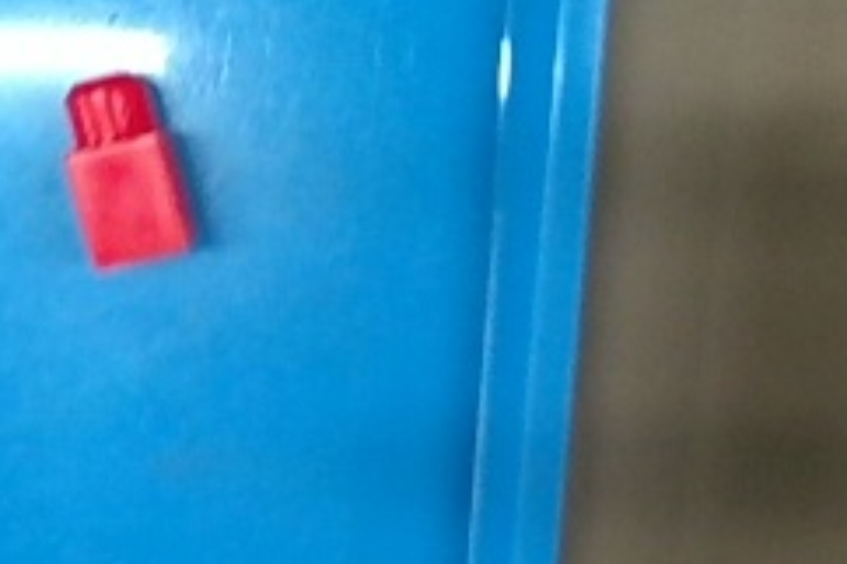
1. Which is smaller in real life, the red block located at (131, 176) or the tray located at (173, 506)? Format: JSON
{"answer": "red block"}
2. Which way, up or down in the image, would the tray located at (173, 506) have to slide to end up at the red block located at (131, 176)? Format: JSON
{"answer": "up"}
3. Say right or left: which way should the tray located at (173, 506) move to be centred horizontally in this photo? Format: JSON
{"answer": "right"}
